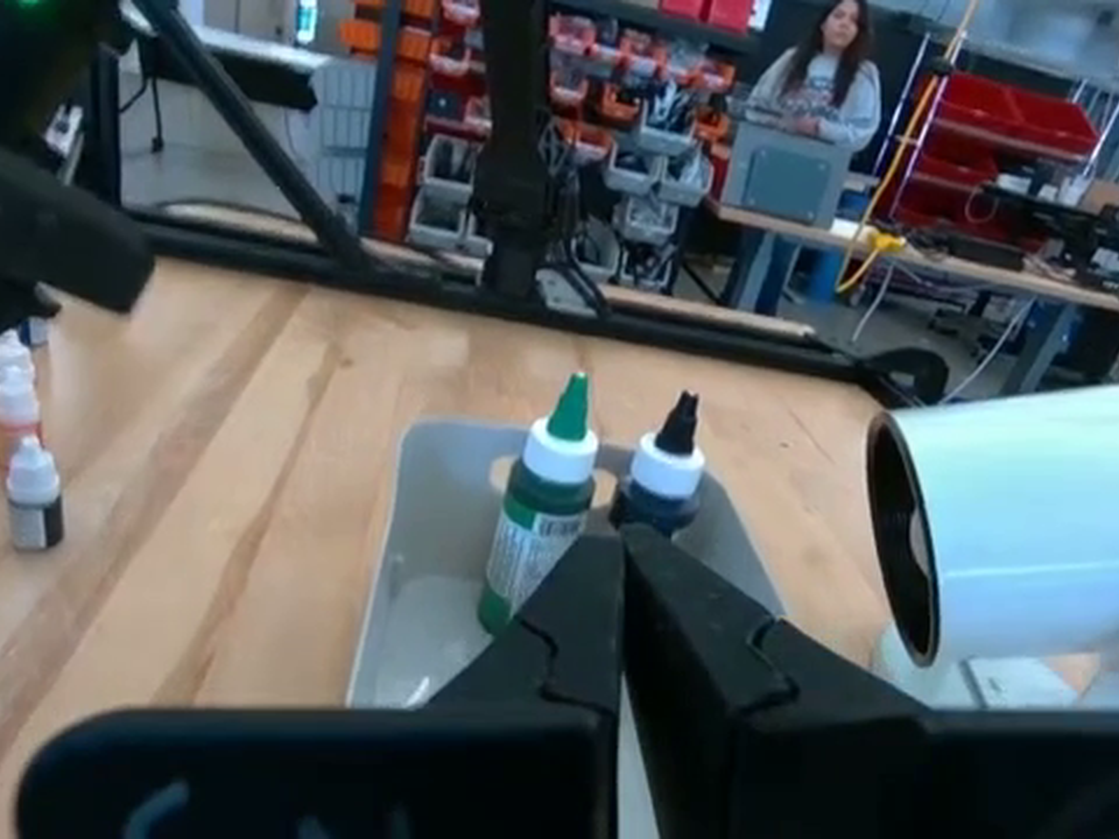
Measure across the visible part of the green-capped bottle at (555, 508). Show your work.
Physical span ~ 3.3 cm
Edge pixels: (503, 495), (587, 517)
Span in the image = sqrt((587 - 503)**2 + (517 - 495)**2) = 87 px
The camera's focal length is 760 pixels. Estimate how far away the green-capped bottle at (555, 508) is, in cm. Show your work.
Depth = focal length * physical span / span in the image = 760 * 3.3 / 87 = 28.8 cm
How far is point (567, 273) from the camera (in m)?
0.74
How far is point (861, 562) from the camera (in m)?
0.46
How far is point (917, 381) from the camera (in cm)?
75.1
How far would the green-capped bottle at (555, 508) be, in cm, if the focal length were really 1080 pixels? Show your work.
Depth = focal length * physical span / span in the image = 1080 * 3.3 / 87 = 41.0 cm
